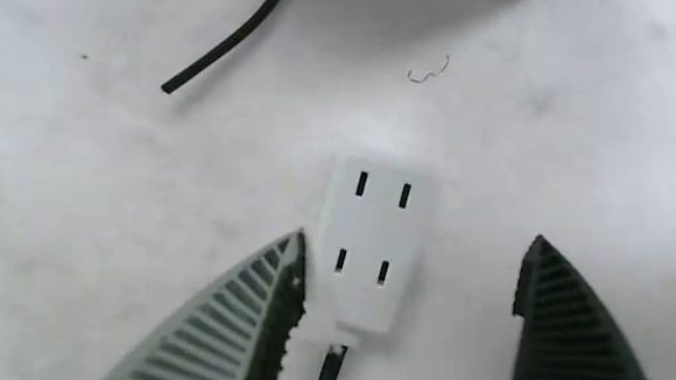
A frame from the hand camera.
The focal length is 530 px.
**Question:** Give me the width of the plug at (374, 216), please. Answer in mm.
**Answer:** 31 mm.

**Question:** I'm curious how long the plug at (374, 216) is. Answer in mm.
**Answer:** 55 mm.

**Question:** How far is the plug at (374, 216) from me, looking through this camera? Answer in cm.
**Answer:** 16.3 cm.

